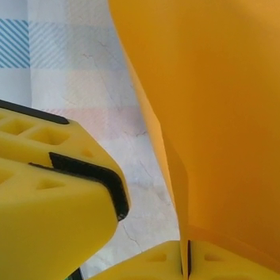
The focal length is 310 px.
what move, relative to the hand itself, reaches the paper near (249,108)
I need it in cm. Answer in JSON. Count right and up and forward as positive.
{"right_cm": 1.7, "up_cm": 4.2, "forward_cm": 1.4}
